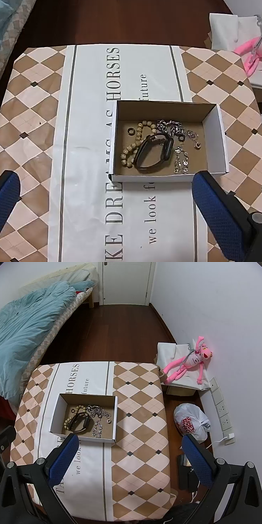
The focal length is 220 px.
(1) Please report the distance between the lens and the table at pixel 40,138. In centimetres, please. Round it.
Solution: 38 centimeters
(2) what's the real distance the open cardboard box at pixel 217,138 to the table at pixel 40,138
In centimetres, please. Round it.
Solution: 32 centimeters
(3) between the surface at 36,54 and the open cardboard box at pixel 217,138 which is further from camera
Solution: the surface at 36,54
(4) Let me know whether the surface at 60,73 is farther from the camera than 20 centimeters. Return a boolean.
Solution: true
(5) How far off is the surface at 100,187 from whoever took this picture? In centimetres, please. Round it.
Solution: 35 centimeters
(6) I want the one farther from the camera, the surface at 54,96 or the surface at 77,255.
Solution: the surface at 54,96
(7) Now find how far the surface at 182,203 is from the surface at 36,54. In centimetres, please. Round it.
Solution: 45 centimeters
